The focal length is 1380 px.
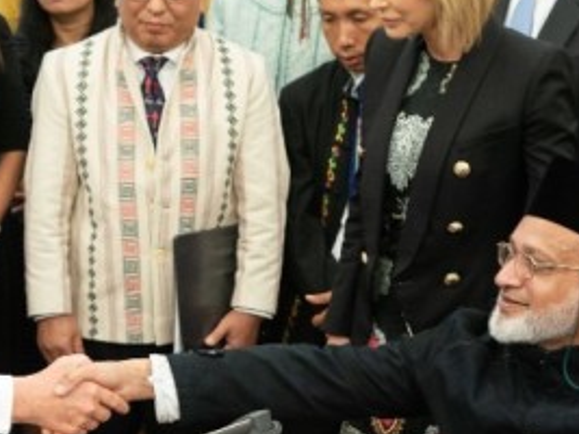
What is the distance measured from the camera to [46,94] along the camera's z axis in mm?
2969

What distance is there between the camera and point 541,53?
2.68 m

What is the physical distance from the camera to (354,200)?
2.84 meters

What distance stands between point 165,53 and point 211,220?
1.23ft

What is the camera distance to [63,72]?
298cm

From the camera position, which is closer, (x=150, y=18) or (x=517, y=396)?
(x=517, y=396)

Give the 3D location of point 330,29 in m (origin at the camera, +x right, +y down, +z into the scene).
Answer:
(0.09, -0.42, 3.16)

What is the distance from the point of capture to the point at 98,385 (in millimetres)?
2287

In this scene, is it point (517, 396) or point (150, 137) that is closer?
point (517, 396)

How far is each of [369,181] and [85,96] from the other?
2.17ft

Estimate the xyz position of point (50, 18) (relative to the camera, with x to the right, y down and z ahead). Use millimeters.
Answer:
(-609, -507, 3507)

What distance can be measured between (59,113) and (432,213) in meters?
0.85

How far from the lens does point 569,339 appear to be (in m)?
2.14

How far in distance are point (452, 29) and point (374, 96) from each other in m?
0.24

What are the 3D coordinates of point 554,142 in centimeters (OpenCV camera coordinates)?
(49, -14, 266)

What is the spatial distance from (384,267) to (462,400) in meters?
0.62

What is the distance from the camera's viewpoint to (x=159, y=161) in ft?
9.73

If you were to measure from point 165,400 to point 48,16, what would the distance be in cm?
154

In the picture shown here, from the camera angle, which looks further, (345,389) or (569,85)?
(569,85)

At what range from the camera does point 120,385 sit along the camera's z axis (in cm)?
230

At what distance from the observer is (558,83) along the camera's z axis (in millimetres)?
2680
